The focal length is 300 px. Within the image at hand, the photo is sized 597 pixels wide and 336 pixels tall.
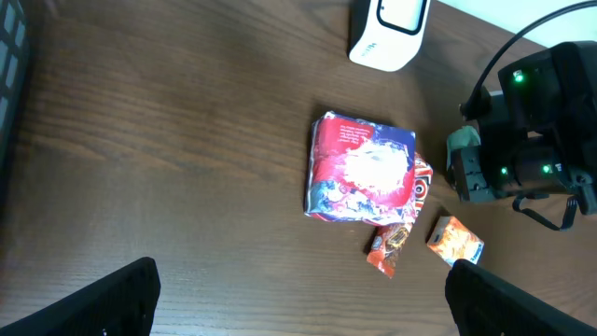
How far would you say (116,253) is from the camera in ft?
0.975

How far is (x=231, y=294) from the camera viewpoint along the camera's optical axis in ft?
1.090

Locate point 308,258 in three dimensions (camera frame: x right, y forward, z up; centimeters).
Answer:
(0.8, 37.0, -10.9)

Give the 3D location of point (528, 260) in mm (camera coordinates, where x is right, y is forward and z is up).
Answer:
(390, 515, -158)

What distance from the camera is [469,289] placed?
8.4 centimetres

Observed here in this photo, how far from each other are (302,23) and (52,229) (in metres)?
0.370

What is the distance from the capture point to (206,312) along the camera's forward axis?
32.0 cm

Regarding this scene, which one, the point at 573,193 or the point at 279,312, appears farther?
the point at 279,312

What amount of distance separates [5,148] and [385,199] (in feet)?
1.233

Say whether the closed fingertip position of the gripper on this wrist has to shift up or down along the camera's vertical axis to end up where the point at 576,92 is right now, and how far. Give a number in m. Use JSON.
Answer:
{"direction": "up", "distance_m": 0.094}

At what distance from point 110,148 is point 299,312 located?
0.276 meters

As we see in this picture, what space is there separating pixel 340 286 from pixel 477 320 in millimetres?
317

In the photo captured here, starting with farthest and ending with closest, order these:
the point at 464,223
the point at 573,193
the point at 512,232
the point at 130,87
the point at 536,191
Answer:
1. the point at 512,232
2. the point at 464,223
3. the point at 130,87
4. the point at 536,191
5. the point at 573,193

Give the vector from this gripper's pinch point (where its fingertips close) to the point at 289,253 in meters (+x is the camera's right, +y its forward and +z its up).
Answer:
(-0.013, 0.267, -0.068)

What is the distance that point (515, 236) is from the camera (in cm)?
51.0

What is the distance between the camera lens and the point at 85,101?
12.03 inches

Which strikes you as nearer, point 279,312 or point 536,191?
point 536,191

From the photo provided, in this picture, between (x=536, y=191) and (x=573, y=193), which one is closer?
(x=573, y=193)

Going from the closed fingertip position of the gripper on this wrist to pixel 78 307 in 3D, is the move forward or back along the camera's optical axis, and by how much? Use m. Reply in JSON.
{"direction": "back", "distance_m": 0.029}

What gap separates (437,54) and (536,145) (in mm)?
284

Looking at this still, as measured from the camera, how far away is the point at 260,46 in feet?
1.262

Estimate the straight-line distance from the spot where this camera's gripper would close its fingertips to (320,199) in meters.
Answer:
0.235

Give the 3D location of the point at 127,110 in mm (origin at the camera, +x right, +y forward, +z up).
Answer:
(-184, 319, 62)

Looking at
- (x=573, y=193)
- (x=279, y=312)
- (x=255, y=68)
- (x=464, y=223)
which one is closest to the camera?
(x=573, y=193)

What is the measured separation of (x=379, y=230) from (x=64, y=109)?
0.380m

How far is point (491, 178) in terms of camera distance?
342 mm

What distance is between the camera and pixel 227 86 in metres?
0.362
